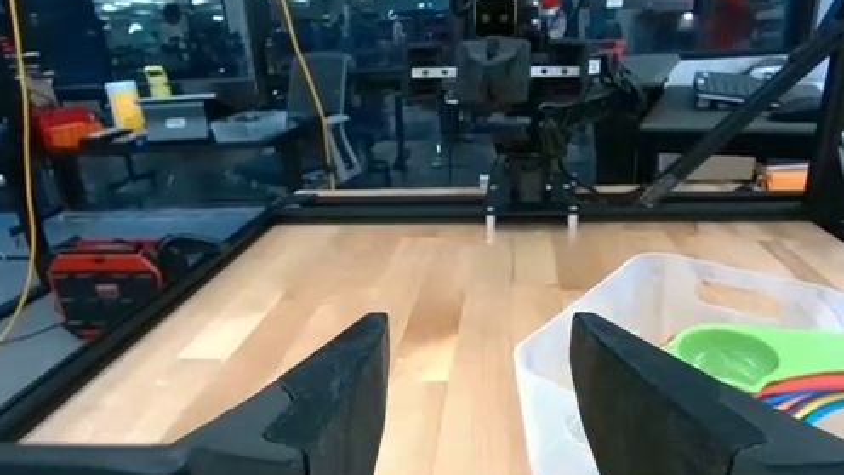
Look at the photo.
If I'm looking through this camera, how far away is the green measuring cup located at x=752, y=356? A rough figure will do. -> 30 cm
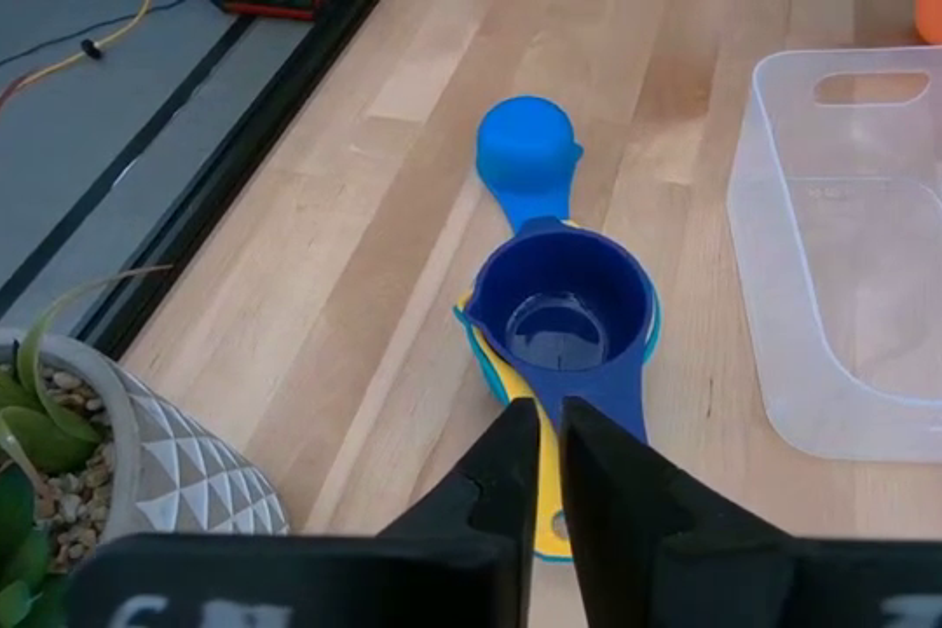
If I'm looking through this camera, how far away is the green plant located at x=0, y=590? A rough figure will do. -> 13 cm
